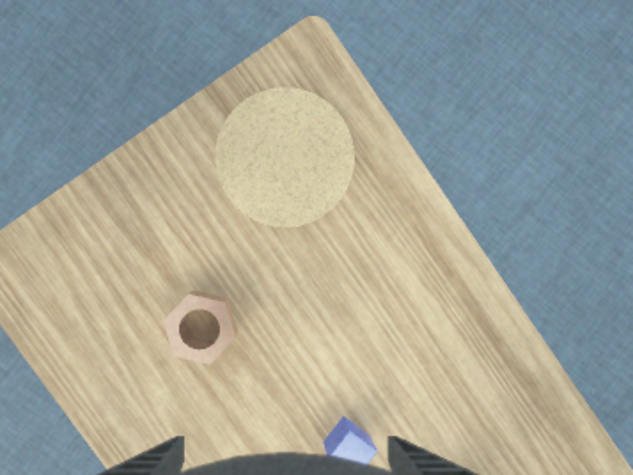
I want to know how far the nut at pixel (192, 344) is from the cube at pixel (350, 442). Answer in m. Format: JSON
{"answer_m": 0.113}
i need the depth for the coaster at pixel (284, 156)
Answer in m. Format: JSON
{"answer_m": 0.277}
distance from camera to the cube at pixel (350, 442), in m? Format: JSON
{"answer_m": 0.263}
